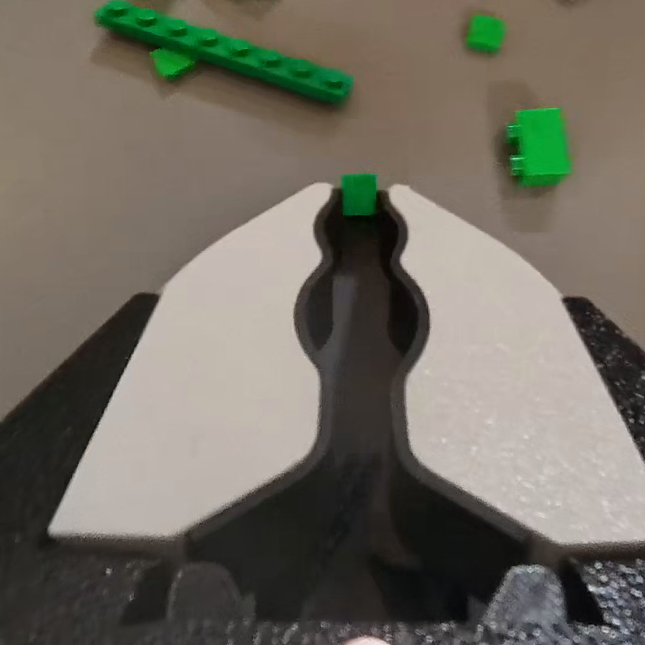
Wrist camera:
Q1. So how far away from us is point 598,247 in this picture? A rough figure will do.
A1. Around 14 cm.

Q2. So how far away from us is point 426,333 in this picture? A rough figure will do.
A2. Around 9 cm.

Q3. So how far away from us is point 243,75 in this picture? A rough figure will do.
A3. Around 15 cm.

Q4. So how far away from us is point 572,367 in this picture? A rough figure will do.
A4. Around 8 cm.

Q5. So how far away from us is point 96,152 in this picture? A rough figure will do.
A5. Around 15 cm.

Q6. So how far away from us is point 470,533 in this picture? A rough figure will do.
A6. Around 7 cm.

